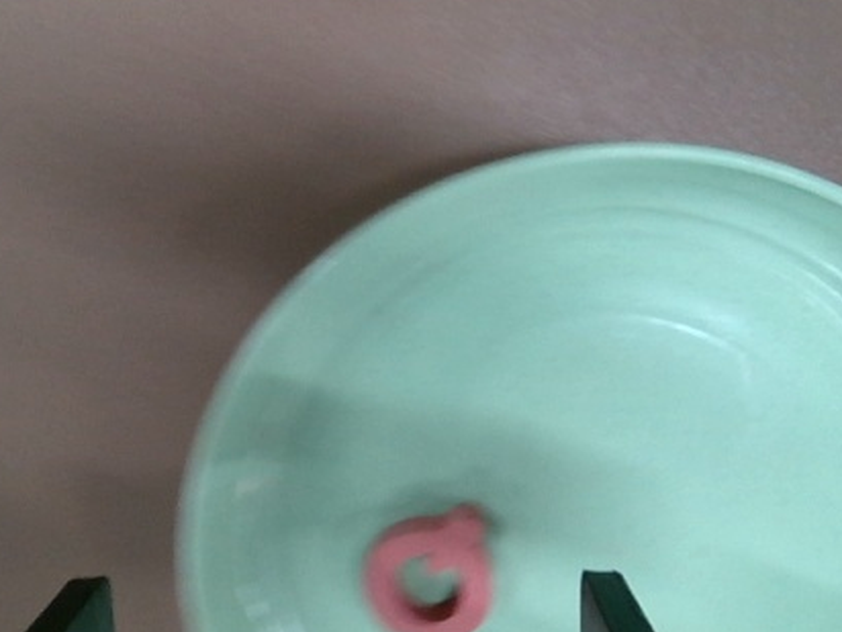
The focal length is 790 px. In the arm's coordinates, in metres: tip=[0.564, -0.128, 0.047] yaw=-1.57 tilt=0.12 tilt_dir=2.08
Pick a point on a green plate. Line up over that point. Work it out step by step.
Green plate: pixel (702, 377)
Where the gripper would land: (371, 507)
Offset right in the picture ~ 0.081 m
Offset up in the picture ~ 0.034 m
Picture right, in the arm's axes = (cos(yaw), sin(yaw)) = (cos(-1.57), sin(-1.57)) = (0.001, -1.000)
Picture up, in the arm's axes = (-sin(yaw), cos(yaw)) = (1.000, 0.001)
Move = offset right * picture right + offset up * picture up = 0.081 * (0.001, -1.000) + 0.034 * (1.000, 0.001) = (0.034, -0.081) m
New position = tip + move = (0.564, -0.128) + (0.034, -0.081) = (0.598, -0.209) m
Length of the move = sqrt(0.034**2 + (-0.081)**2) = 0.088 m
Already lined up (within 0.02 m)? 0.088 >= 0.02, so no
